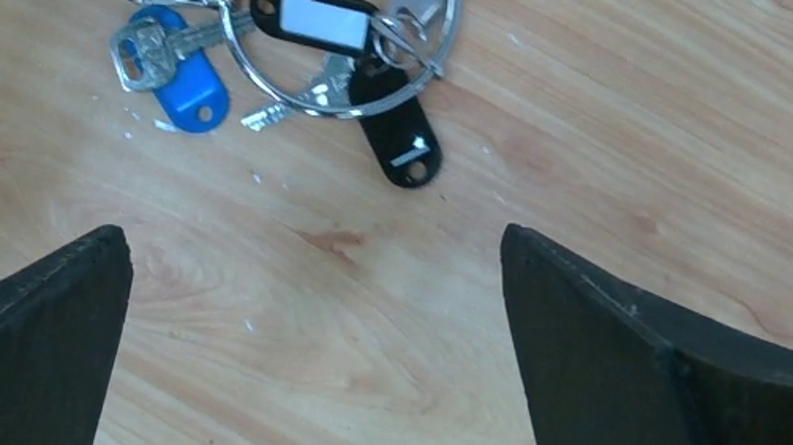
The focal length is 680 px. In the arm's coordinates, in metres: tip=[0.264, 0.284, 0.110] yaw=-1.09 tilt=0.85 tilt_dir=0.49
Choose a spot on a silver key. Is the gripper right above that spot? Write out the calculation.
Silver key: pixel (326, 92)
Where the gripper would land: (305, 203)
Error right in the picture ~ 0.007 m
Error up in the picture ~ 0.039 m
Picture right, in the arm's axes = (cos(yaw), sin(yaw)) = (cos(-1.09), sin(-1.09)) = (0.462, -0.887)
Picture up, in the arm's axes = (-sin(yaw), cos(yaw)) = (0.887, 0.462)
Move = error right * picture right + error up * picture up = 0.007 * (0.462, -0.887) + 0.039 * (0.887, 0.462) = (0.038, 0.012) m
New position = tip + move = (0.264, 0.284) + (0.038, 0.012) = (0.302, 0.296) m
Length of the move = sqrt(0.038**2 + 0.012**2) = 0.040 m
Lined up (within 0.02 m)? 0.040 >= 0.02, so no
